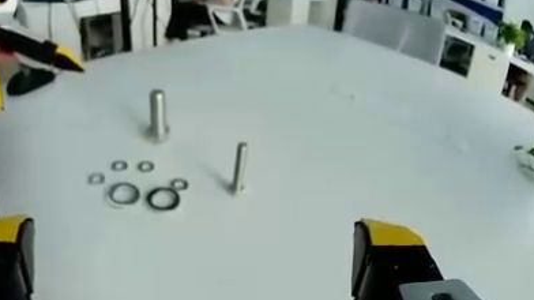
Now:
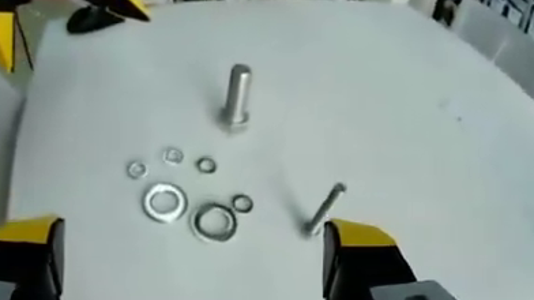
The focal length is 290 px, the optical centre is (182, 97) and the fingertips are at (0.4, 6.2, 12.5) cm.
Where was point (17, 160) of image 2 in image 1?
out of view
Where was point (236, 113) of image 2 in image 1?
[159, 127]
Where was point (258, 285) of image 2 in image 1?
[206, 232]
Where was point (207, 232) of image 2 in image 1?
[158, 206]
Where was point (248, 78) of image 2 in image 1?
[163, 98]
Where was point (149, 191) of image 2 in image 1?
[108, 190]
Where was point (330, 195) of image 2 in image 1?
[237, 155]
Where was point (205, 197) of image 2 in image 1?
[151, 185]
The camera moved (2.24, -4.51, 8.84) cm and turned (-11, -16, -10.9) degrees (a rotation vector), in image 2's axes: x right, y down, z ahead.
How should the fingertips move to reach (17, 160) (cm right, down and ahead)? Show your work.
Same point in image 1: out of view, so can't triangulate
Depth by eye ≈ 24.9 cm
Right of the camera ≈ -16.4 cm
Down from the camera ≈ 6.2 cm
From the fingertips = (right, down, depth) − fingertips = (-16.4, 6.2, 24.9) − (0.4, 6.2, 12.5) = (-16.8, 0.0, 12.4) cm
If I closed now, would that point be between the fingertips? no
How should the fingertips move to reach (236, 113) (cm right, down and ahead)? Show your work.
Same point in image 1: (159, 127)
Lens distortion: small
Corrected for the turn = (159, 127) rotated by (11, 16, 10.9) degrees = (241, 74)
Parallax in y = 74 − 113 = -39 px
Pixels from centre = 74 − 97 = -23 px
Depth = (focal length × move down − pixels from centre × move ahead) ÷ parallax = (290 × (-4.51) − (-23) × 8.84) ÷ (-39) = (-1307.9 − (-203.32)) ÷ (-39) = -1104.58 ÷ (-39) = 28.3 cm
Right of the camera = (x − centre x) × depth ÷ focal length = (236 − 182) × 28.3 ÷ 290 = 5.3 cm
Down from the camera = (y − centre y) × depth ÷ focal length = (113 − 97) × 28.3 ÷ 290 = 1.6 cm
From the fingertips = (right, down, depth) − fingertips = (5.3, 1.6, 28.3) − (0.4, 6.2, 12.5) = (4.9, -4.6, 15.8) cm
If I closed now, would that point be between the fingertips? no
